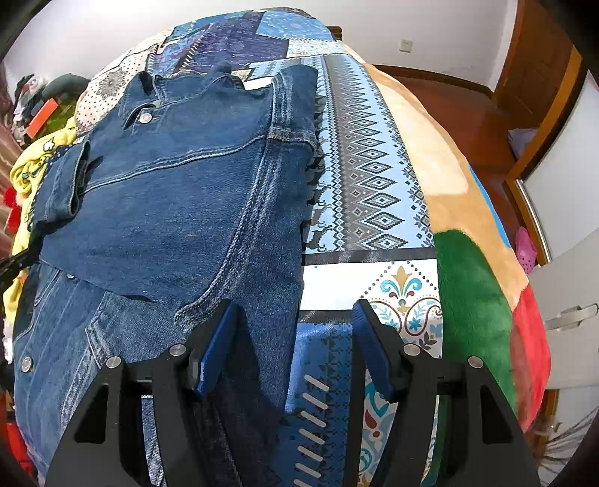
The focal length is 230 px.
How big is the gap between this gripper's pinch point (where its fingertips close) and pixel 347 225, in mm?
60

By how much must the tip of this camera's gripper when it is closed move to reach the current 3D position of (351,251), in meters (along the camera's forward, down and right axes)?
(0.001, -0.034, 0.034)

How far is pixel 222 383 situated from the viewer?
92 mm

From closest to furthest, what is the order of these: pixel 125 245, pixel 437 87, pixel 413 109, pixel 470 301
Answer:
pixel 470 301 → pixel 125 245 → pixel 413 109 → pixel 437 87

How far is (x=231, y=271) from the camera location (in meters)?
0.116

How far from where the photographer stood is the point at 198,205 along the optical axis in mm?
133

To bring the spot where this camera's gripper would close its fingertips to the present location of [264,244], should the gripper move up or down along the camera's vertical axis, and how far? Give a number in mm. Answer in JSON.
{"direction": "up", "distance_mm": 38}

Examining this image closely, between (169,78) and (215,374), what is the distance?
0.374 metres

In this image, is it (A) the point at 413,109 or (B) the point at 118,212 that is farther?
(A) the point at 413,109

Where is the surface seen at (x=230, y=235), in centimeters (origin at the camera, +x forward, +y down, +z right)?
(12.2, -0.7, -3.3)

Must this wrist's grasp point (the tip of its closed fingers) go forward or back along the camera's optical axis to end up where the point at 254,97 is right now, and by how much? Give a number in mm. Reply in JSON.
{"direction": "forward", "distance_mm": 87}

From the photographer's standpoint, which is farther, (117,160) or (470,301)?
(117,160)

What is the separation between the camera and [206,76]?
0.772 ft

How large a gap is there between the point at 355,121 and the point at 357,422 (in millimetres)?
222

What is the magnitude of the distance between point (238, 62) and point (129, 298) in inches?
17.91

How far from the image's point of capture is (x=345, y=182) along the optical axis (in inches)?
5.93

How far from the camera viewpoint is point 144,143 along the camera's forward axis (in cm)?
20.3

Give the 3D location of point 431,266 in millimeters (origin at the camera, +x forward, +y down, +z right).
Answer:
(117, 11, 82)

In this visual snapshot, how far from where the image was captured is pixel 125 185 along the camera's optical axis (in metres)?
0.158

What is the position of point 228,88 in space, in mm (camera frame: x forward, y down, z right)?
(226, -194, -77)

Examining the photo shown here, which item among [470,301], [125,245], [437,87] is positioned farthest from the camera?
[437,87]

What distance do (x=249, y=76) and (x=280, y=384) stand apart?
41.8 centimetres

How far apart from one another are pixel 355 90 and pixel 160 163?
21.3 centimetres

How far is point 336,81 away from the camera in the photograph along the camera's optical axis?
0.222m

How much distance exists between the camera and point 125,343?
101mm

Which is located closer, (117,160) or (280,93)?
(280,93)

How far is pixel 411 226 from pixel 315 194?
66 millimetres
